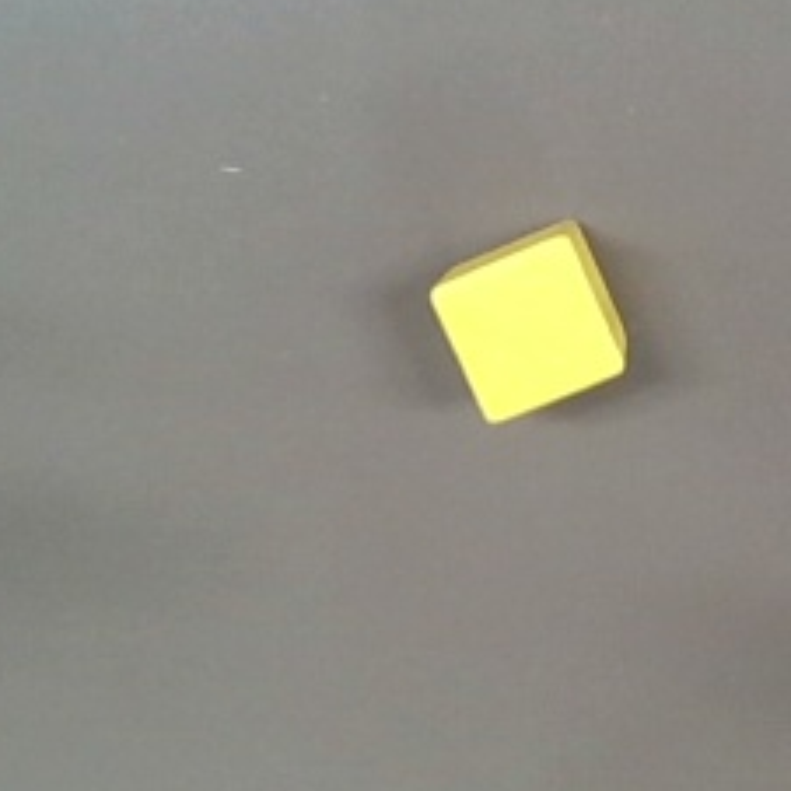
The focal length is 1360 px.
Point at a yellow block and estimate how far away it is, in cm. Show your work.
Pixel: (533, 323)
Opposite edges: (500, 250), (563, 398)
Size in the image = √((563 - 500)² + (398 - 250)²) = 161 px
True size ≈ 5.2 cm
Depth = focal length × true size / size in the image = 1360 × 5.2 / 161 = 43.9 cm
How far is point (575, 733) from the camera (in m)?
0.520
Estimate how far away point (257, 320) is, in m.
0.491
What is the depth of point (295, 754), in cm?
52.9
